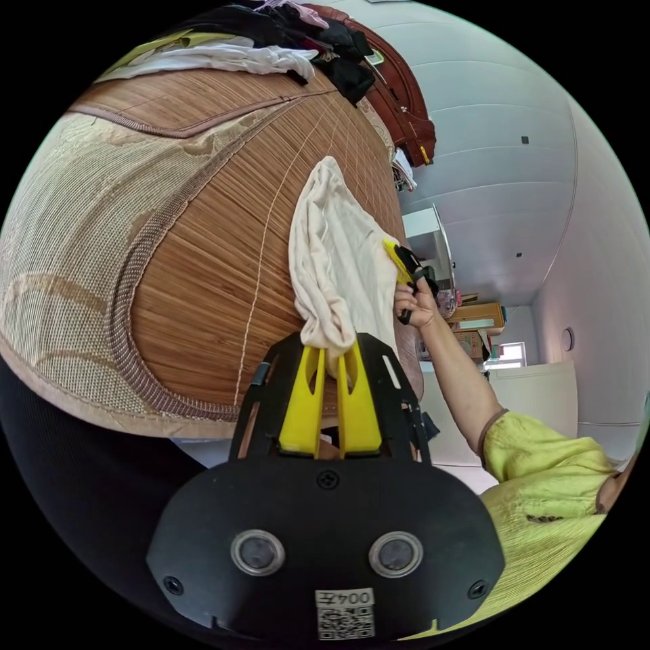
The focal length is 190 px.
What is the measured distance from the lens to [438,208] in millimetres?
2628

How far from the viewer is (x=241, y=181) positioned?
0.207 meters

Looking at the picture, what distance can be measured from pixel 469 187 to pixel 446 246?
4.542 ft

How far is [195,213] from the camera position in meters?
0.141

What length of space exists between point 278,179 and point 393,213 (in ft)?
3.225

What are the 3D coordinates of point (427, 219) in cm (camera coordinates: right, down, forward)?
(144.6, -162.3, 227.2)

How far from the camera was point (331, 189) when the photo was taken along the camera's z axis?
0.368 metres

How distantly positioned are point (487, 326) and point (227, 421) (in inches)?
237.09

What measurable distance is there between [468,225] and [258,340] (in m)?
4.228

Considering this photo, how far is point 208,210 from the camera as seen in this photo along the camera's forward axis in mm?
156

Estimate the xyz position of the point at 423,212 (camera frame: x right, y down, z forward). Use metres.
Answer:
(1.437, -1.782, 2.335)

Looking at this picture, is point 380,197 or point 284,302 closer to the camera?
point 284,302

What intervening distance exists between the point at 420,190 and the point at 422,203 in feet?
0.848

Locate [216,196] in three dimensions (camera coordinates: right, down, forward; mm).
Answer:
(-130, -157, 168)

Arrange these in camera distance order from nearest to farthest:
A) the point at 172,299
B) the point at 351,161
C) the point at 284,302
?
the point at 172,299, the point at 284,302, the point at 351,161

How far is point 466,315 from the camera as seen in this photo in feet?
15.073

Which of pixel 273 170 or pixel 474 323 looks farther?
pixel 474 323

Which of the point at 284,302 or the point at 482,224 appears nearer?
the point at 284,302

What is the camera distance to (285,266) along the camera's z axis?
0.243 m

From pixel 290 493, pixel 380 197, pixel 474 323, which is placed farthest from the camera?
pixel 474 323

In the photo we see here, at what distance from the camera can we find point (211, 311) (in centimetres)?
14.4

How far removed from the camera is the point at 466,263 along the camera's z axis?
3553 millimetres

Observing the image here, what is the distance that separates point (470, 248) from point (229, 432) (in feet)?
15.348
